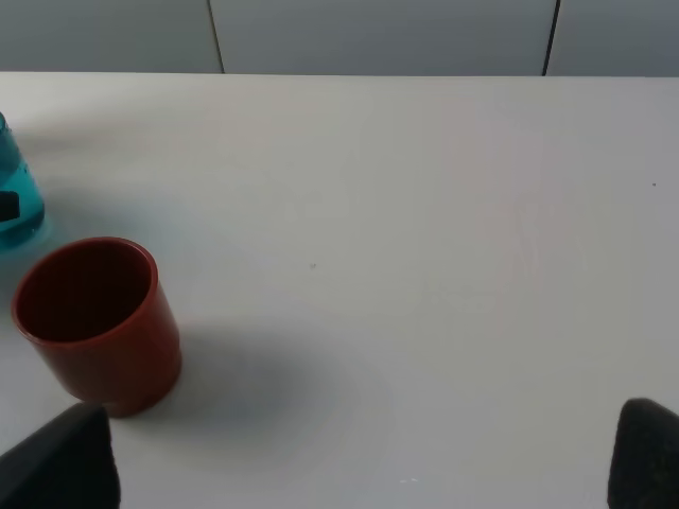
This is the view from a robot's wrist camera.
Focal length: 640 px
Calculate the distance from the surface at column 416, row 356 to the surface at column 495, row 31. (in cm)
37.9
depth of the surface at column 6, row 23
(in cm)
67.7
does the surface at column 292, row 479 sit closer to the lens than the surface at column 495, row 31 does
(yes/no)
Yes
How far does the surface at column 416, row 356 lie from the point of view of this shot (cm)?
35.2
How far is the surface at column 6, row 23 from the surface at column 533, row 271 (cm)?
59.9
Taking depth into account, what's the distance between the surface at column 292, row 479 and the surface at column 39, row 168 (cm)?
31.4
